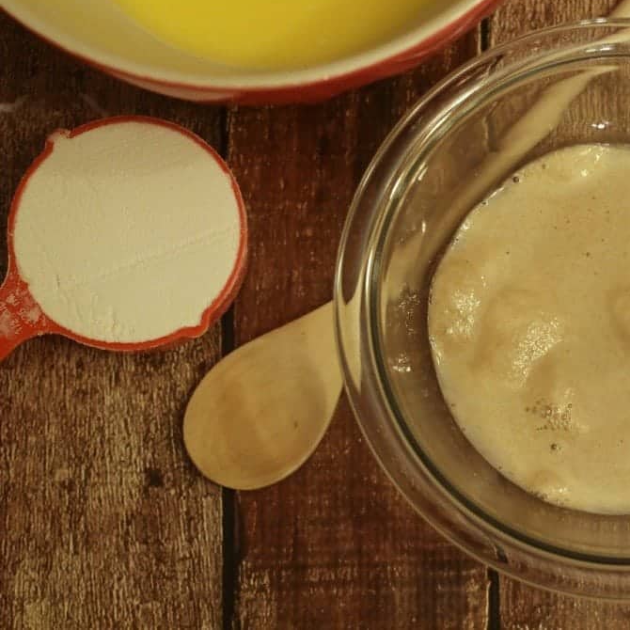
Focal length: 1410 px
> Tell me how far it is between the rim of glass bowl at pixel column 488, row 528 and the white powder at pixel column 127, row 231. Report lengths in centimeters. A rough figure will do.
Approximately 15 centimetres.
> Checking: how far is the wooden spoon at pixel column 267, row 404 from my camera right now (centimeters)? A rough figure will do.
The camera is 46 centimetres from the wooden spoon at pixel column 267, row 404.
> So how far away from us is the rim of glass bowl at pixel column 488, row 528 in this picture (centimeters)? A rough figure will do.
I'd estimate 43 centimetres.
